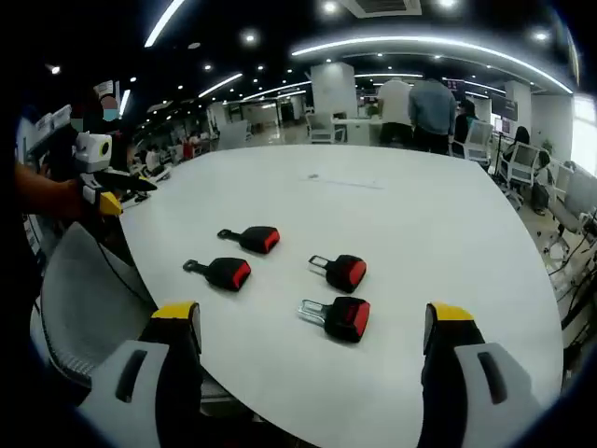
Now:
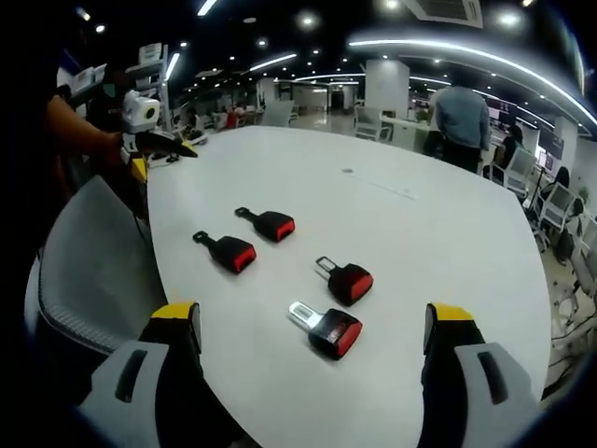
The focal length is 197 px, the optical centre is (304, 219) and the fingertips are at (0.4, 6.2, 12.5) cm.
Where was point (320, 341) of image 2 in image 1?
[336, 328]
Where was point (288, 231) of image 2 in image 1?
[274, 241]
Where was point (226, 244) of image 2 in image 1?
[219, 265]
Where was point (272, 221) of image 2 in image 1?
[257, 235]
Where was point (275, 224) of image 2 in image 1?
[261, 237]
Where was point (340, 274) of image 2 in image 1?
[334, 267]
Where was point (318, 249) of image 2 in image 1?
[307, 250]
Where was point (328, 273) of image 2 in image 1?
[323, 268]
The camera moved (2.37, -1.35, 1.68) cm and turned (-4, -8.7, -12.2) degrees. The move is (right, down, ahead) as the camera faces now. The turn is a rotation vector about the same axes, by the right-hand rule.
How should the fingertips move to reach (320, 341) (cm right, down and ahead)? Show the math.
In image 1: (336, 328)
Lens distortion: large, but it has little effect on this depth
With the camera's turn undone = (336, 328) rotated by (4, 8.7, 12.2) degrees = (343, 321)
Disparity in x = 343 − 320 = 23 px
Pixels from centre = 343 − 304 = 39 px
Depth = (focal length × move right − pixels from centre × move ahead) ÷ disparity = (197 × 2.37 − 39 × 1.68) ÷ 23 = (466.89 − 65.52) ÷ 23 = 401.37 ÷ 23 = 17.5 cm
Right of the camera ≈ 1.6 cm
Down from the camera ≈ 12.7 cm
Offset = (right, down, depth) − fingertips = (1.6, 12.7, 17.5) − (0.4, 6.2, 12.5) = (1.2, 6.5, 5.0) cm
If I closed now, would that point be between the fingertips? no
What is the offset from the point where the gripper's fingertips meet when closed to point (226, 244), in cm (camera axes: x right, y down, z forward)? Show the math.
In image 1: (219, 265)
Lens distortion: too large to triangulate
Depth by eye ≈ 30.5 cm
Right of the camera ≈ -13.0 cm
Down from the camera ≈ 4.1 cm
Offset = (right, down, depth) − fingertips = (-13.0, 4.1, 30.5) − (0.4, 6.2, 12.5) = (-13.4, -2.1, 18.0) cm
If I closed now, would that point be between the fingertips? no
